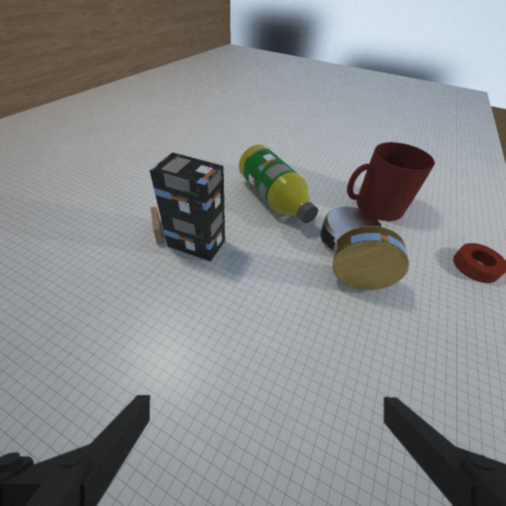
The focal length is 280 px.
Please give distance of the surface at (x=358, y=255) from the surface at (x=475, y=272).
194mm
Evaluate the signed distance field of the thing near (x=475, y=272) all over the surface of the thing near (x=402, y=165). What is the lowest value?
96mm
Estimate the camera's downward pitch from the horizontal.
47 degrees
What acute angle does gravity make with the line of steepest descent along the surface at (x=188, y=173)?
90 degrees
